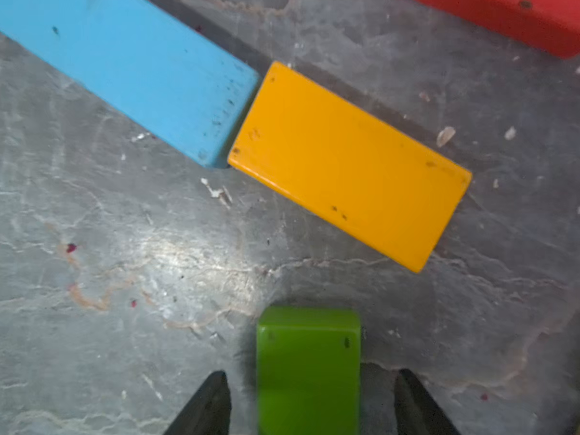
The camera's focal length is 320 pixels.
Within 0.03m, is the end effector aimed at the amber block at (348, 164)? no
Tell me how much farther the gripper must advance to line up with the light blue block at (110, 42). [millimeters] 37mm
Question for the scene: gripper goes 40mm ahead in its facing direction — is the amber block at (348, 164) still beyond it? no
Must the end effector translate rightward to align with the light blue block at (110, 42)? no
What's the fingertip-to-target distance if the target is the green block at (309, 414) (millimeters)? 4mm
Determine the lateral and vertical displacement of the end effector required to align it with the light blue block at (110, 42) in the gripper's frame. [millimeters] left 57mm; up 87mm
